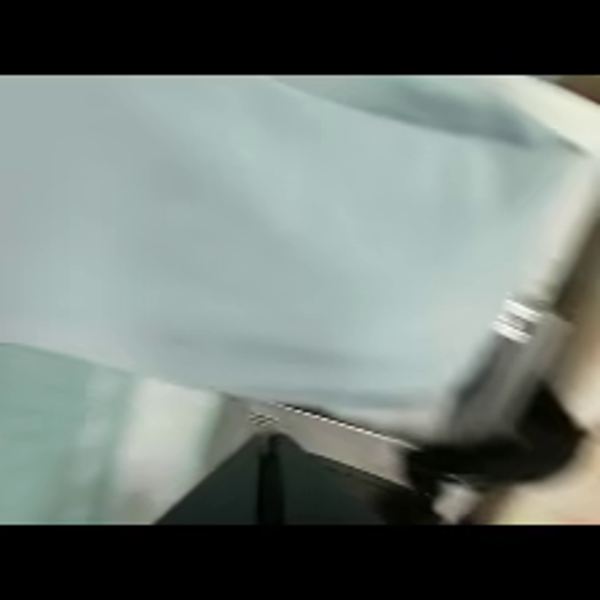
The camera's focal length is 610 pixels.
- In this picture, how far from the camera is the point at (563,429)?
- 0.436 m.
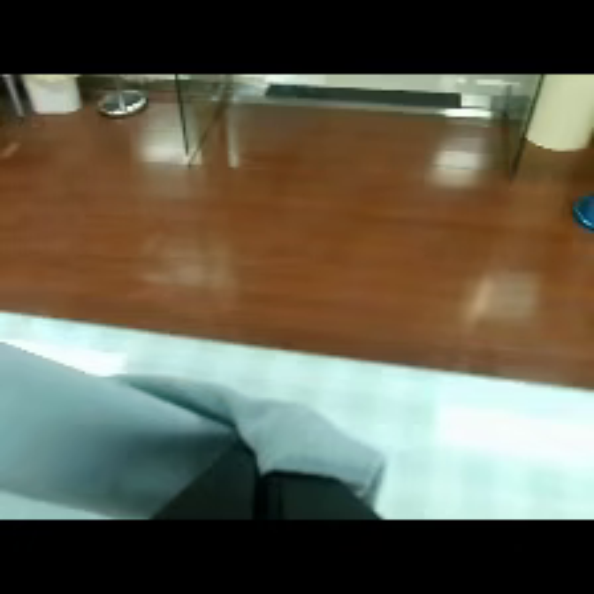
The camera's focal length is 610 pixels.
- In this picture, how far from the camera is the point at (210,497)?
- 0.143 m.
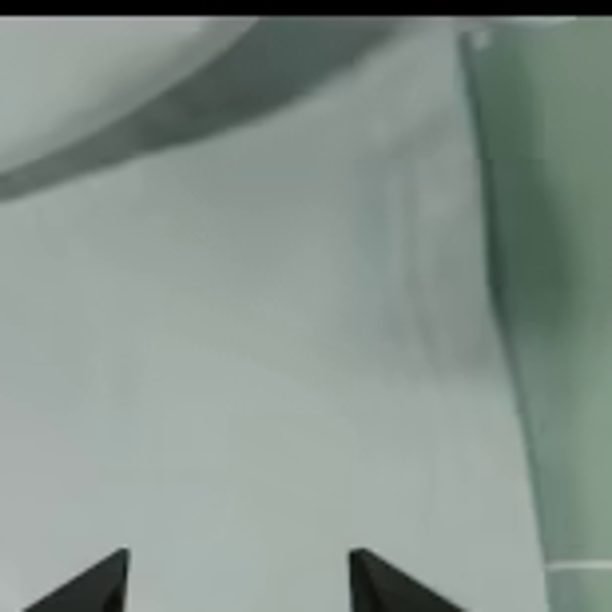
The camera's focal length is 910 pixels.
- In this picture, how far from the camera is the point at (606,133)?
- 0.183 m.
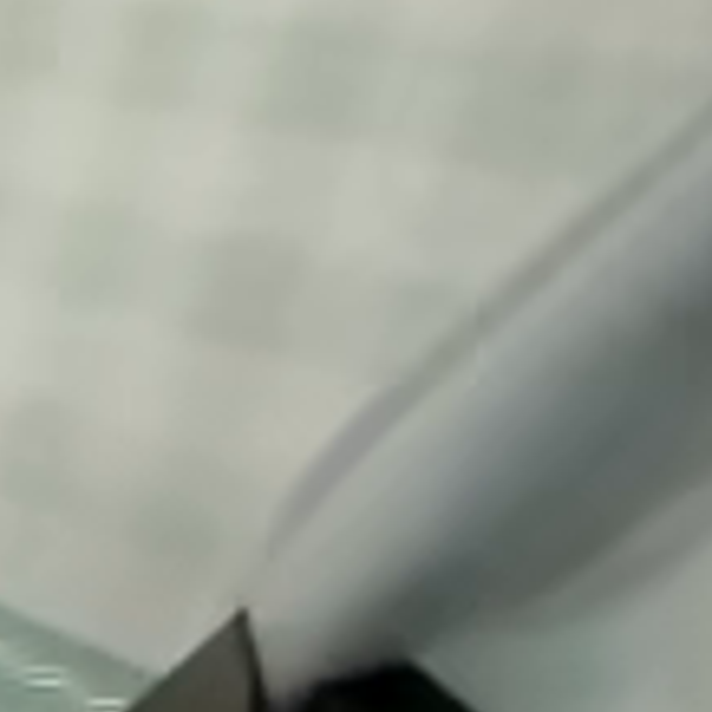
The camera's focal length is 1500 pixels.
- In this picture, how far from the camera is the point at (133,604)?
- 0.549 m.
